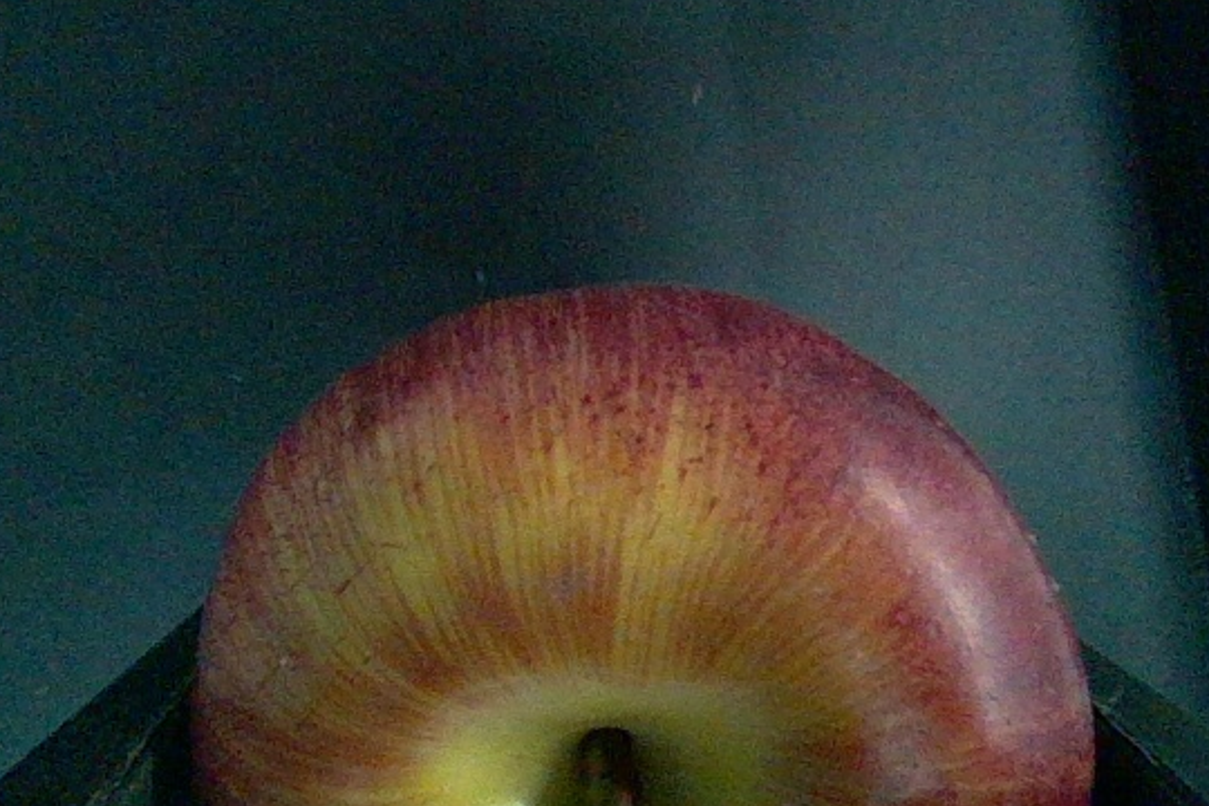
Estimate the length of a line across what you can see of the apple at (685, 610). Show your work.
Physical size ≈ 6.7 cm
Edges: (204, 610), (1064, 610)
Size in the image = 1064 - 204 = 860 px
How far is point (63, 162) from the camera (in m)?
0.27
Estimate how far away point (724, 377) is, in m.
0.06
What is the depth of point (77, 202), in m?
0.27
